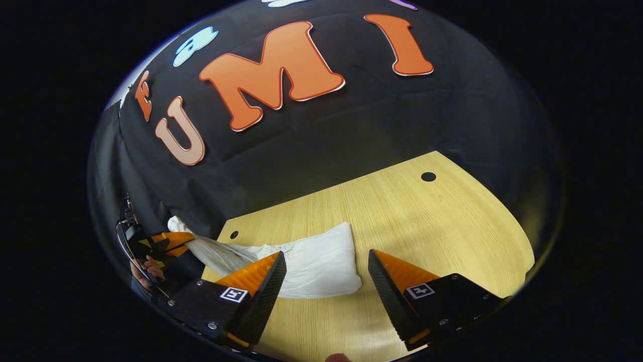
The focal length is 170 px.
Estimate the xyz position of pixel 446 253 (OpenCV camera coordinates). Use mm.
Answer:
(280, 176, 251)

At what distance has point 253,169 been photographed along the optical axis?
55.6 centimetres

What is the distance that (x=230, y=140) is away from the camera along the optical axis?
460 millimetres

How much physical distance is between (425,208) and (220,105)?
698 millimetres

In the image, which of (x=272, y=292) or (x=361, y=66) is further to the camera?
(x=361, y=66)

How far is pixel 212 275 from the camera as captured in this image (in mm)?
470

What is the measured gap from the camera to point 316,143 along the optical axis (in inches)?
19.55

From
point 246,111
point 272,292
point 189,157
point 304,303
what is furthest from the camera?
point 189,157

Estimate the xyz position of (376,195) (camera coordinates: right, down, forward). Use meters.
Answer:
(0.176, 0.040, 0.509)

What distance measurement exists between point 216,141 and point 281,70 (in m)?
0.34

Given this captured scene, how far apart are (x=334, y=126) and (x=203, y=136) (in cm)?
46.3

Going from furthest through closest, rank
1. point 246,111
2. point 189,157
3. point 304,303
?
point 189,157
point 246,111
point 304,303

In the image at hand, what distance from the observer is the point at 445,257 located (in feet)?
0.81

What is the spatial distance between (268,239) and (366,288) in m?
0.40

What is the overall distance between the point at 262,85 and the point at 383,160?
48.8cm

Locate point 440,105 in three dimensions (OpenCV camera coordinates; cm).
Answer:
(40.5, -31.1, 37.4)

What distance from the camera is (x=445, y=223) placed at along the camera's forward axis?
31.1 centimetres

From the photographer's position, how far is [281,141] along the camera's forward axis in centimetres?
48.0

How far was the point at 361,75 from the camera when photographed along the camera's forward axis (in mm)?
331

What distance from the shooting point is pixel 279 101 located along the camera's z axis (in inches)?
14.99

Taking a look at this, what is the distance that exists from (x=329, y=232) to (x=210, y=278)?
59.8 centimetres

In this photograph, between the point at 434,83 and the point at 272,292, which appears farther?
the point at 434,83

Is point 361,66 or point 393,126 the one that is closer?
point 361,66
